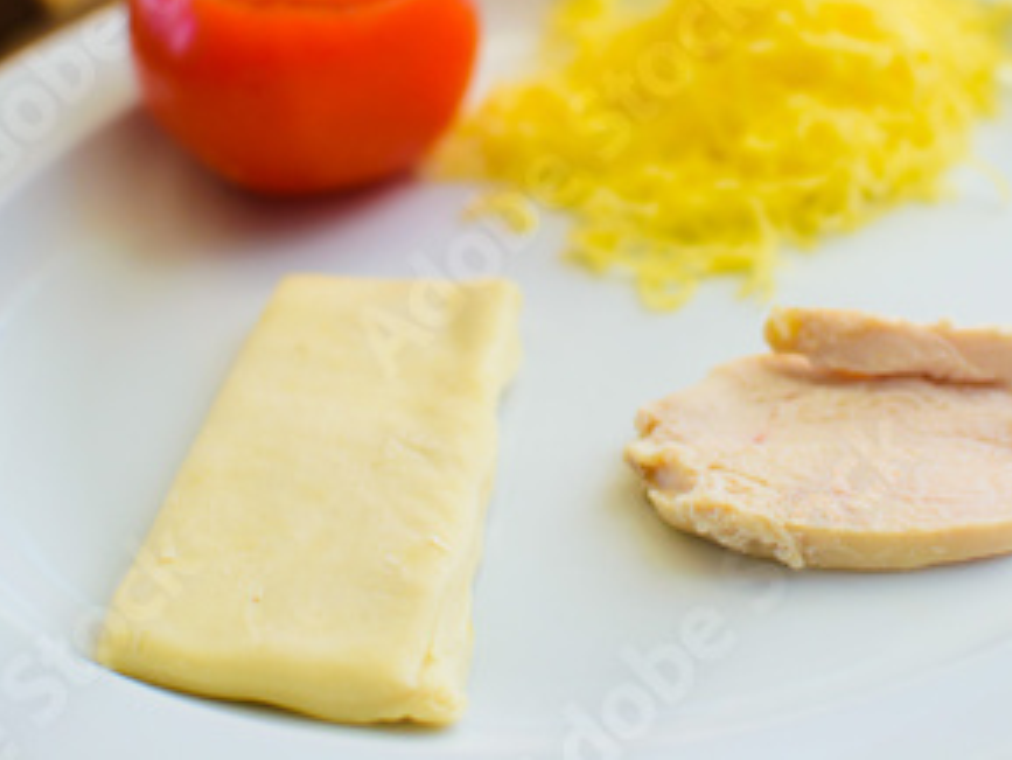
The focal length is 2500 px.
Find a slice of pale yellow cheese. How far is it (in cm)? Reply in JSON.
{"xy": [330, 506], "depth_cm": 35.9}
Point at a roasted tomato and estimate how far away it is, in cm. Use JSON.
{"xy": [302, 33], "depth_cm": 42.4}
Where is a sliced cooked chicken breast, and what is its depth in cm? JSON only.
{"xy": [901, 439], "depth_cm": 37.2}
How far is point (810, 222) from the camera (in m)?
0.428
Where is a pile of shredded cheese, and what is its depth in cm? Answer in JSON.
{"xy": [740, 99], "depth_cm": 43.9}
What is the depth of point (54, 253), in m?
0.436
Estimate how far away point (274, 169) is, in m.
0.437
